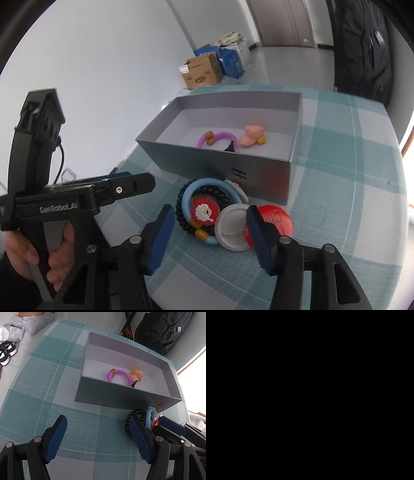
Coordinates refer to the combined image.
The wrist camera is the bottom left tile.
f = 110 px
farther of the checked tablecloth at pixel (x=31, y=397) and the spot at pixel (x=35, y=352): the spot at pixel (x=35, y=352)
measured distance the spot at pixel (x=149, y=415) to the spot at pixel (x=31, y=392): 17.8 centimeters
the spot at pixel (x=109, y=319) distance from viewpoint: 123.5 centimeters
